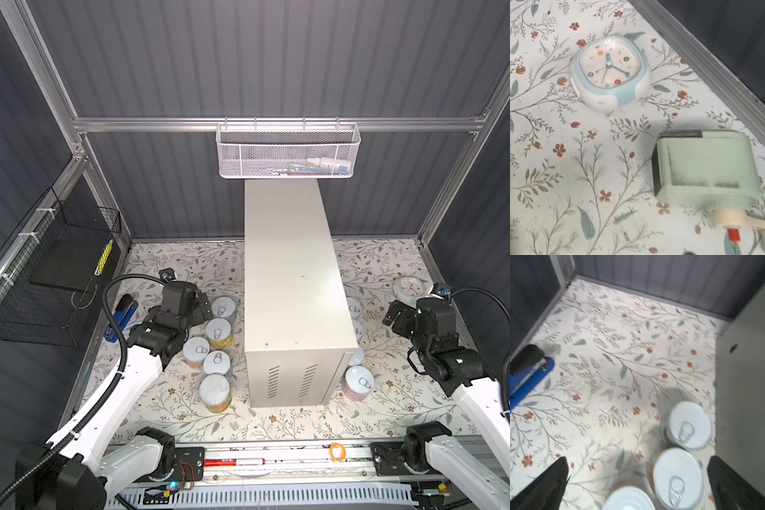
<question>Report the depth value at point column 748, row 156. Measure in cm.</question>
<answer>27.7 centimetres</answer>
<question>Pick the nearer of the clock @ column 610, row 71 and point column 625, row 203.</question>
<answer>point column 625, row 203</answer>
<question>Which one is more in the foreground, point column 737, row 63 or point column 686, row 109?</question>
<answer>point column 686, row 109</answer>
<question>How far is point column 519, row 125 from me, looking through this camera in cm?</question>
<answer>32.5 centimetres</answer>
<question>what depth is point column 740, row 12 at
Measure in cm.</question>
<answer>37.9 centimetres</answer>
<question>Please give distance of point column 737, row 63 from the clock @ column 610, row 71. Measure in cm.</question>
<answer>19.0 centimetres</answer>
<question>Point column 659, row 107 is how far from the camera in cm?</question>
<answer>35.6 centimetres</answer>
